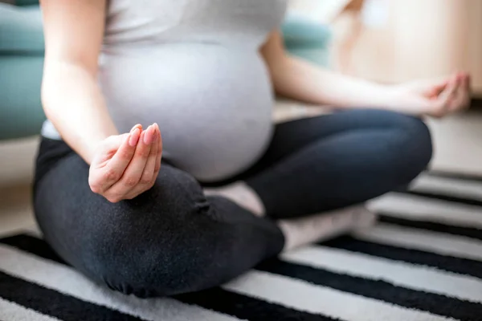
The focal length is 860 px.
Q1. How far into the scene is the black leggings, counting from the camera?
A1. About 145 centimetres.

